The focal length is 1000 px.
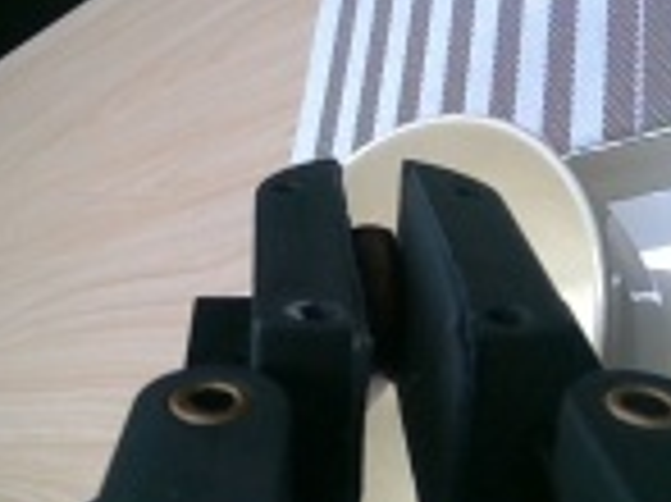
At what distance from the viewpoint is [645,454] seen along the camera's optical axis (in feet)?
0.22

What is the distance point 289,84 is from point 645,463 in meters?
0.39

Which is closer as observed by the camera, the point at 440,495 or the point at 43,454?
the point at 440,495

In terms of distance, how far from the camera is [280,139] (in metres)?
0.43

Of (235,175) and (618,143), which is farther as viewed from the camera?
(235,175)

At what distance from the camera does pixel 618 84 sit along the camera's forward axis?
30.8cm

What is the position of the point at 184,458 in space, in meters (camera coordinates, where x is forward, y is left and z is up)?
(0.065, 0.010, -0.013)

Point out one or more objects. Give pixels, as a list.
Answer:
- brown handle [367,276]
- bowl [490,180]

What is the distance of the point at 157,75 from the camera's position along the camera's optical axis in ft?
1.80

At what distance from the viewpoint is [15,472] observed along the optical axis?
1.655 feet

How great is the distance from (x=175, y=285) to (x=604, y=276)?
284mm

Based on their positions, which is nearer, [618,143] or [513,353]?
[513,353]

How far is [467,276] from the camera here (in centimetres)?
8.5

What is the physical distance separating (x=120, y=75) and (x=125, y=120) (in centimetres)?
4.6

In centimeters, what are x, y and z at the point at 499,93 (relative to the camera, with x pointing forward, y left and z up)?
(34.4, -5.6, 5.5)

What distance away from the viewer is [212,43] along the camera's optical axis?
51.6 centimetres

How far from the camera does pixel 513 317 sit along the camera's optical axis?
80 millimetres

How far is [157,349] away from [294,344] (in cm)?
37.7
